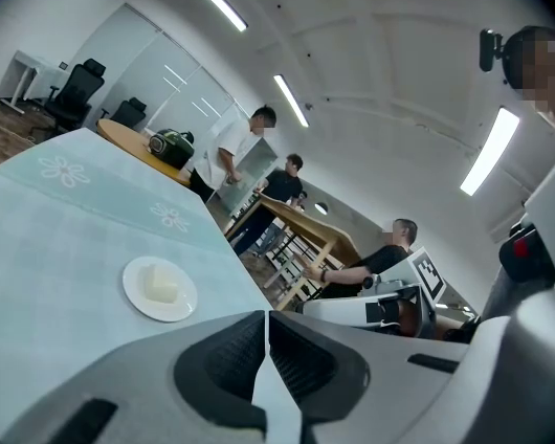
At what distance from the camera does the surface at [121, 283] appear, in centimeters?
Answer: I'd estimate 17.7cm.
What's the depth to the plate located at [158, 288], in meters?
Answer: That's 0.209m.
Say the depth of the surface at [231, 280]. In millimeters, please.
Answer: The camera is 461mm from the surface at [231, 280].
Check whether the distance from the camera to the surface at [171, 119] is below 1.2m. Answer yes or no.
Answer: no
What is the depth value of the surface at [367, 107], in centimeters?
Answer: It's roughly 233.6cm from the lens.
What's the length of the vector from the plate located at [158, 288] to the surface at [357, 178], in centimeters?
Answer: I get 385.3cm.
